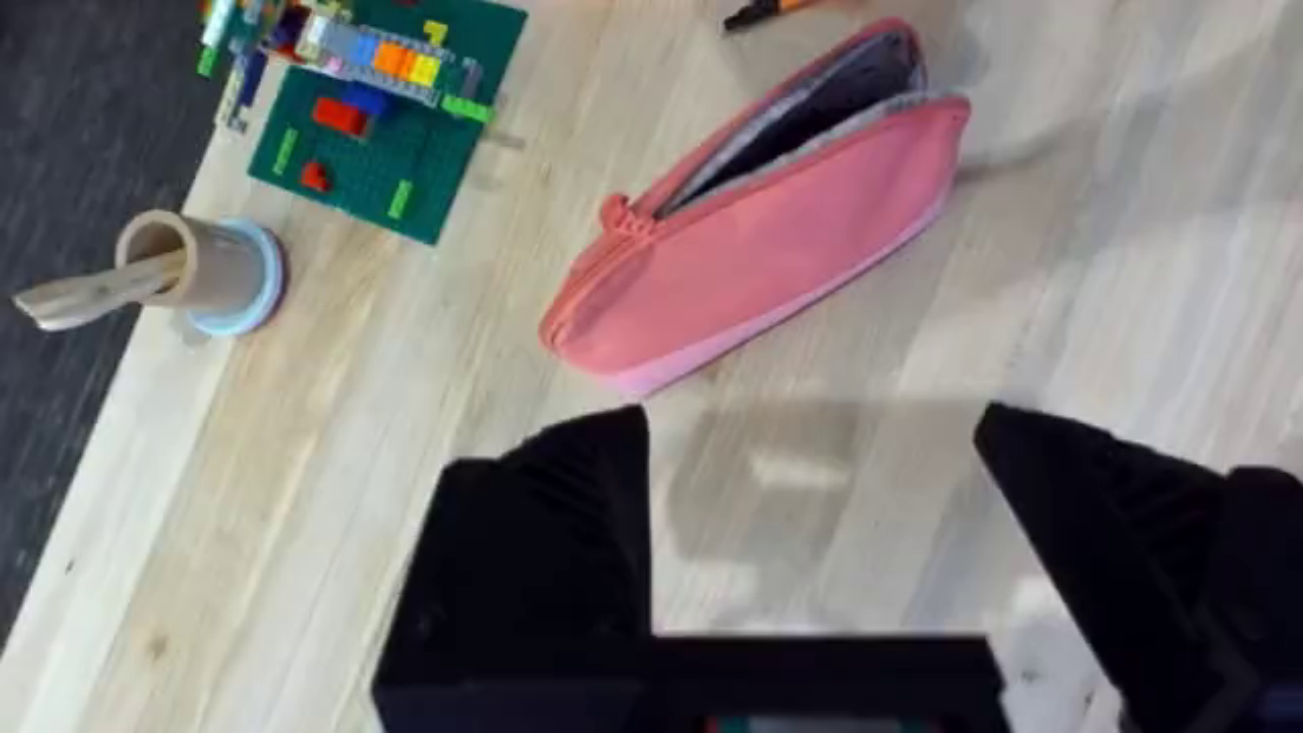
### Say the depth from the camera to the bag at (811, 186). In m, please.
About 0.332 m.

